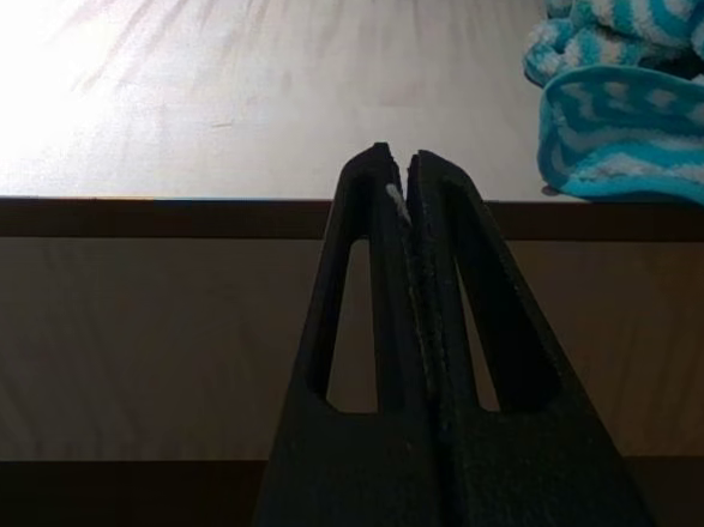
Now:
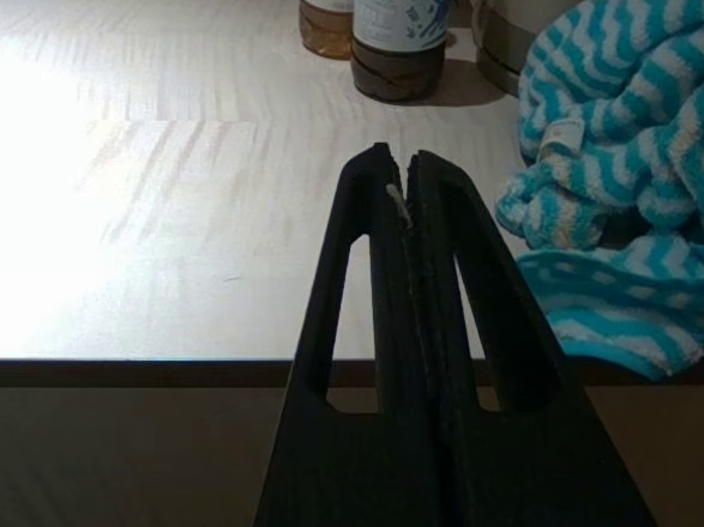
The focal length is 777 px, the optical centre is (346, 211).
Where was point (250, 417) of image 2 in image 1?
[241, 284]
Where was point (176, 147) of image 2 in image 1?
[162, 11]
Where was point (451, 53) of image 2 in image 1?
out of view
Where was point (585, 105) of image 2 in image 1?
out of view
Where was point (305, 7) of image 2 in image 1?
out of view
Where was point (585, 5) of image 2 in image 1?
out of view
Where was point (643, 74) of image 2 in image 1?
out of view
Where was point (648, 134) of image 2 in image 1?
out of view
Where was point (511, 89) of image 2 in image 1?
out of view
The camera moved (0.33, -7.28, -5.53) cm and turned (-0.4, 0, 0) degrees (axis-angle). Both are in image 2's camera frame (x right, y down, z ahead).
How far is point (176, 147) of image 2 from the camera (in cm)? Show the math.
Match in image 1: (162, 11)
Lens distortion: small
Corrected for the turn = (162, 11) rotated by (0.4, 0, 0) degrees = (162, 5)
Parallax in y = 5 - 147 = -142 px
Pixels from centre = 5 - 211 = -206 px
Depth = (focal length * move down - pixels from centre * move ahead) / parallax = (777 * (-7.28) - (-206) * (-5.53)) / (-142) = (-5656.56 - 1139.18) / (-142) = -6795.74 / (-142) = 47.9 cm
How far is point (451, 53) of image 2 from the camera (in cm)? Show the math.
Match in image 1: out of view, so can't triangulate
Depth ~ 58.5 cm
